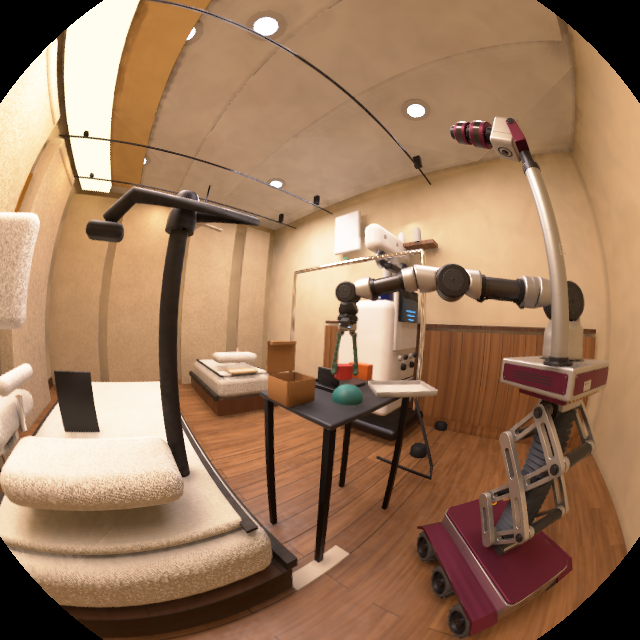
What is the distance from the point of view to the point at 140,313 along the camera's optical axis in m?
2.645

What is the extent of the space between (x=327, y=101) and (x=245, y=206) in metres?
2.530

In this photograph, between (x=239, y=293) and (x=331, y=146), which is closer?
(x=331, y=146)

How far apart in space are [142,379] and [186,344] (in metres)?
0.905

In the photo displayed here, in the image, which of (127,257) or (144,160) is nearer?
(144,160)

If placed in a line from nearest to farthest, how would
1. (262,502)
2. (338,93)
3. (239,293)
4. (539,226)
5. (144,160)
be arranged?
(262,502), (338,93), (539,226), (144,160), (239,293)

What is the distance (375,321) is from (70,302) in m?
3.888

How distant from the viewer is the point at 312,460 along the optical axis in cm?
158.4

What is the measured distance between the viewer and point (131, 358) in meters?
2.539

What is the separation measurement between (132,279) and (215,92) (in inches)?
103.50

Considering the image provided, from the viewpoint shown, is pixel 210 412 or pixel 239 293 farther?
pixel 239 293

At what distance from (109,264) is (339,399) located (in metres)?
3.836

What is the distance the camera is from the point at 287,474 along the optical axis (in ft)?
4.497

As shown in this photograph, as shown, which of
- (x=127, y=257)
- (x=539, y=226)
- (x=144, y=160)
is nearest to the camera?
(x=539, y=226)

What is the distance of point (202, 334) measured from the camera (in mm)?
3354

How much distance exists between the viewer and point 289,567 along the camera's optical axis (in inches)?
18.42

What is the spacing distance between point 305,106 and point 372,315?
6.635ft

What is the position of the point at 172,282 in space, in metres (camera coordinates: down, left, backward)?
(-0.121, 0.477, -0.642)

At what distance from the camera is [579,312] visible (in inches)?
14.55

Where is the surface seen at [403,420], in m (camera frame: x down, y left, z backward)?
(0.488, -0.406, -1.010)

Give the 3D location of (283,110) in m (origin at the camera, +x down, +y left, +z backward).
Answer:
(-1.887, 0.329, -1.480)

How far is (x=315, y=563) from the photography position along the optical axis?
0.617m

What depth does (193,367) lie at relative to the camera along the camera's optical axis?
3.239 metres
